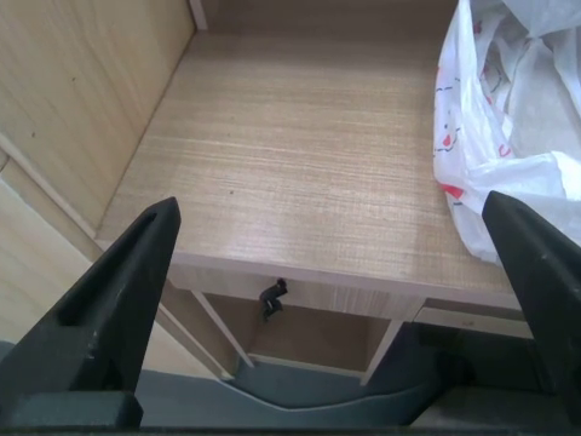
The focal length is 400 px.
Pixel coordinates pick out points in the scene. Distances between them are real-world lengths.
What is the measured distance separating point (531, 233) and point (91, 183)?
1.104 feet

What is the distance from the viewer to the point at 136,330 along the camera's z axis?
0.10 meters

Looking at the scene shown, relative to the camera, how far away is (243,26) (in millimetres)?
503

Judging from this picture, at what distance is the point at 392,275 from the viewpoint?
31.8cm

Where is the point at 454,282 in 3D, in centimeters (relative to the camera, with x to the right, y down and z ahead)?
(13.0, 5.2, 31.3)

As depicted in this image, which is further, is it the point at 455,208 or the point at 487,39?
the point at 487,39

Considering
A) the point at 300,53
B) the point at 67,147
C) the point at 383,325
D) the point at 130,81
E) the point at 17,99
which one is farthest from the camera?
the point at 383,325

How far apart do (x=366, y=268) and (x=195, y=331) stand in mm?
399

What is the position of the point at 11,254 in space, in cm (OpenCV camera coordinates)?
(-26.7, 3.5, 37.3)

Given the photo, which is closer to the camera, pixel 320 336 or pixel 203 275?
pixel 203 275

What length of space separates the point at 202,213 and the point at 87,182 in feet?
0.33

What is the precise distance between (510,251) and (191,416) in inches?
35.89

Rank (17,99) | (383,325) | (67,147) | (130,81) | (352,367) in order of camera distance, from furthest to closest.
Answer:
(352,367) > (383,325) > (130,81) > (67,147) > (17,99)

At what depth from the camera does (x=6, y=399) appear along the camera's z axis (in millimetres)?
65

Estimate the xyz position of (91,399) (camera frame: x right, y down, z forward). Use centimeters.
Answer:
(-3.3, 3.0, 6.4)

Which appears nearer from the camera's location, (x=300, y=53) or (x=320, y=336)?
(x=300, y=53)

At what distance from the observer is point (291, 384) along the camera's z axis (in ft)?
2.92

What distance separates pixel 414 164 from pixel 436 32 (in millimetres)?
219

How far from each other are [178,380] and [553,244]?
0.94 meters

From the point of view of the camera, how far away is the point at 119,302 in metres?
0.09

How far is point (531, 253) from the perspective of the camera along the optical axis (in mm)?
103

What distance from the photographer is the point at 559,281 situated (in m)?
0.09

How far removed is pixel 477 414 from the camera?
0.84 meters
